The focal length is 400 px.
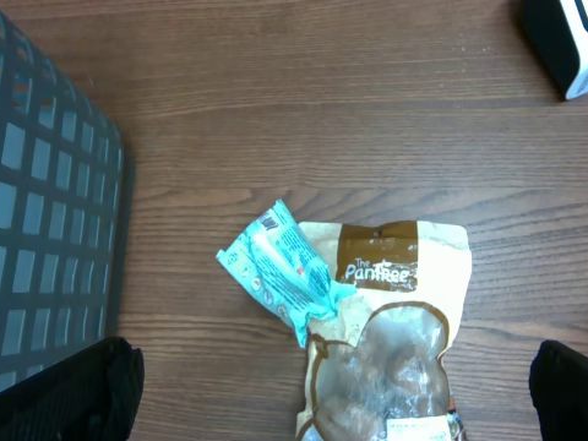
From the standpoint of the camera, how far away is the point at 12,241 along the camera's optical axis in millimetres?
245

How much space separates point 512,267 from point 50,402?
35.5cm

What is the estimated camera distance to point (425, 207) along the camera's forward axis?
361 mm

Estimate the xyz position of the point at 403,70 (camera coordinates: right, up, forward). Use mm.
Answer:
(111, 151, 392)

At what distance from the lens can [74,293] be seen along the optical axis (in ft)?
0.997

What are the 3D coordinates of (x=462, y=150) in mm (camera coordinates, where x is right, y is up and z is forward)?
(160, 67, 366)

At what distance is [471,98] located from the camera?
37.4 cm

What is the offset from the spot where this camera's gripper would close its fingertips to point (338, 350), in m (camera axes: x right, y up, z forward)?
(0.030, -0.072, 0.225)

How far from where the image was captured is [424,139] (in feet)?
1.228

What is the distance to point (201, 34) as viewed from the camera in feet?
1.443

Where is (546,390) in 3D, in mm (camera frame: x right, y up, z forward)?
(55, -37, 82)

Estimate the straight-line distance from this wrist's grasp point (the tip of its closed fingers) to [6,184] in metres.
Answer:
0.231

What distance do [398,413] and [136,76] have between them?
41.8 centimetres

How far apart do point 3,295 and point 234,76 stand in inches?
11.29

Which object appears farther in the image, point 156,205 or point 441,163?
point 156,205

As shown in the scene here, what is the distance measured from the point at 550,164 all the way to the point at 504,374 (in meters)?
0.194

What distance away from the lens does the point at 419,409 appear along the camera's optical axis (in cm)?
29.6

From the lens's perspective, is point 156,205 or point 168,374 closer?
point 168,374

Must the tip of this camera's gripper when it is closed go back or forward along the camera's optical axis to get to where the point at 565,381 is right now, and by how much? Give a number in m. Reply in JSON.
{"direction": "back", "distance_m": 0.020}

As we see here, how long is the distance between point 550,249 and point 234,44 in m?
0.373

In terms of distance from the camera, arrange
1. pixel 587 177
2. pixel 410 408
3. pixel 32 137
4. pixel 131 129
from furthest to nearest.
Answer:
pixel 131 129 → pixel 587 177 → pixel 410 408 → pixel 32 137

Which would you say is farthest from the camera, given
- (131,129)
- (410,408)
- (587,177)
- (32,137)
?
(131,129)

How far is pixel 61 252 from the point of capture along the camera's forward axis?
0.947ft

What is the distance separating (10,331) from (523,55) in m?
0.471

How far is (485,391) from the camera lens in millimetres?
323

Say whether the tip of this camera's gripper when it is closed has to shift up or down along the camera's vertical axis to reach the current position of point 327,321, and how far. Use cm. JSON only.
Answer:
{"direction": "down", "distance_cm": 5.0}

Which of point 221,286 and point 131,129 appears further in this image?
point 131,129
